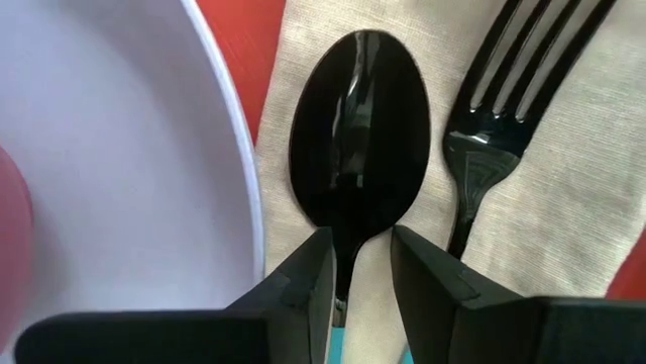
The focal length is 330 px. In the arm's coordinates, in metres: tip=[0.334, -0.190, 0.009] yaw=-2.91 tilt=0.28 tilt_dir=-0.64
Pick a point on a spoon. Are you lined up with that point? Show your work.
Spoon: at (359, 143)
Spot straight below the gripper: (358, 238)
Offset right in the image ≈ 0.001 m
Offset up in the image ≈ 0.032 m
Image right, in the arm's axes = (cos(yaw), sin(yaw)) = (cos(-2.91), sin(-2.91)) = (-0.973, -0.230)
Image up, in the arm's axes = (-sin(yaw), cos(yaw)) = (0.230, -0.973)
Move = offset right × image right + offset up × image up = 0.001 × (-0.973, -0.230) + 0.032 × (0.230, -0.973) = (0.006, -0.031) m
Target = tip + move = (0.334, -0.190) + (0.006, -0.031) = (0.340, -0.221) m
Distance to move = √(0.006² + (-0.031)²) = 0.032 m
Lined up (within 0.02 m)? 0.032 ≥ 0.02, so no
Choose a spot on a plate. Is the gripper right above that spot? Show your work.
Plate: at (126, 141)
Spot straight below the gripper: (358, 238)
Offset right in the image ≈ -0.085 m
Offset up in the image ≈ 0.032 m
Image right, in the arm's axes = (cos(yaw), sin(yaw)) = (cos(-2.91), sin(-2.91)) = (-0.973, -0.230)
Image up, in the arm's axes = (-sin(yaw), cos(yaw)) = (0.230, -0.973)
Move = offset right × image right + offset up × image up = -0.085 × (-0.973, -0.230) + 0.032 × (0.230, -0.973) = (0.090, -0.012) m
Target = tip + move = (0.334, -0.190) + (0.090, -0.012) = (0.424, -0.202) m
Distance to move = √(0.090² + (-0.012)²) = 0.091 m
Lined up (within 0.02 m)? 0.091 ≥ 0.02, so no
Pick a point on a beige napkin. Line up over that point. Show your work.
Beige napkin: at (561, 216)
Spot straight below the gripper: (358, 238)
Offset right in the image ≈ 0.065 m
Offset up in the image ≈ 0.008 m
Image right, in the arm's axes = (cos(yaw), sin(yaw)) = (cos(-2.91), sin(-2.91)) = (-0.973, -0.230)
Image up, in the arm's axes = (-sin(yaw), cos(yaw)) = (0.230, -0.973)
Move = offset right × image right + offset up × image up = 0.065 × (-0.973, -0.230) + 0.008 × (0.230, -0.973) = (-0.061, -0.023) m
Target = tip + move = (0.334, -0.190) + (-0.061, -0.023) = (0.273, -0.213) m
Distance to move = √((-0.061)² + (-0.023)²) = 0.065 m
Lined up already (within 0.02 m)? 0.065 ≥ 0.02, so no
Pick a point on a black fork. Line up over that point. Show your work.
Black fork: at (488, 134)
Spot straight below the gripper: (358, 238)
Offset right in the image ≈ 0.040 m
Offset up in the image ≈ 0.035 m
Image right, in the arm's axes = (cos(yaw), sin(yaw)) = (cos(-2.91), sin(-2.91)) = (-0.973, -0.230)
Image up, in the arm's axes = (-sin(yaw), cos(yaw)) = (0.230, -0.973)
Move = offset right × image right + offset up × image up = 0.040 × (-0.973, -0.230) + 0.035 × (0.230, -0.973) = (-0.031, -0.043) m
Target = tip + move = (0.334, -0.190) + (-0.031, -0.043) = (0.303, -0.233) m
Distance to move = √((-0.031)² + (-0.043)²) = 0.053 m
Lined up already (within 0.02 m)? 0.053 ≥ 0.02, so no
